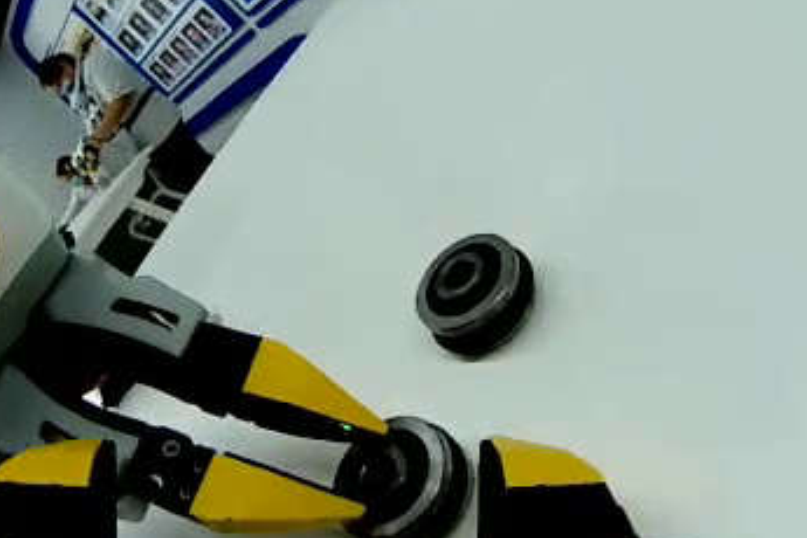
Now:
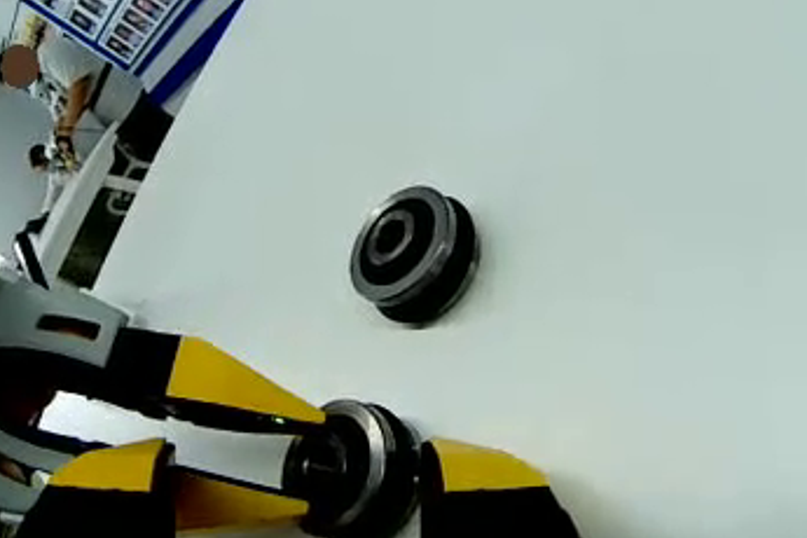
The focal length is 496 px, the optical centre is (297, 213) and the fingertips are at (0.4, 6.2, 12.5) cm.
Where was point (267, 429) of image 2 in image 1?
[329, 435]
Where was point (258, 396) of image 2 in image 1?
[331, 402]
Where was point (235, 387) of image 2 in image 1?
[310, 391]
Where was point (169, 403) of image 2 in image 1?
[239, 400]
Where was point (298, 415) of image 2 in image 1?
[364, 424]
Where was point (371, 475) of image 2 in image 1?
[427, 487]
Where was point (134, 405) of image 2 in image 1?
[194, 399]
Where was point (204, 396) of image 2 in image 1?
[281, 396]
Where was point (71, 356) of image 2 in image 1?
[144, 341]
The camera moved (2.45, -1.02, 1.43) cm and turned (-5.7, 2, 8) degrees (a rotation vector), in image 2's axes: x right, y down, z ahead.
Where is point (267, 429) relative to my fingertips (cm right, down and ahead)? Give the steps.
Match in image 1: (329, 435)
Lens distortion: too large to triangulate
Depth: about 13.6 cm
Right of the camera: about -0.9 cm
Down from the camera: about 6.3 cm
From the fingertips = (right, down, depth) - fingertips = (-0.9, 6.3, 13.6) - (0.4, 6.2, 12.5) = (-1.3, 0.1, 1.1) cm
If I closed now, would that point be between the fingertips? maybe
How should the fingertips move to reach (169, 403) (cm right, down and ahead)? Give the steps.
Match in image 1: (239, 400)
Lens distortion: too large to triangulate
Depth: about 13.4 cm
Right of the camera: about -3.7 cm
Down from the camera: about 5.5 cm
From the fingertips = (right, down, depth) - fingertips = (-3.7, 5.5, 13.4) - (0.4, 6.2, 12.5) = (-4.1, -0.7, 0.9) cm
If I closed now, would that point be between the fingertips? maybe
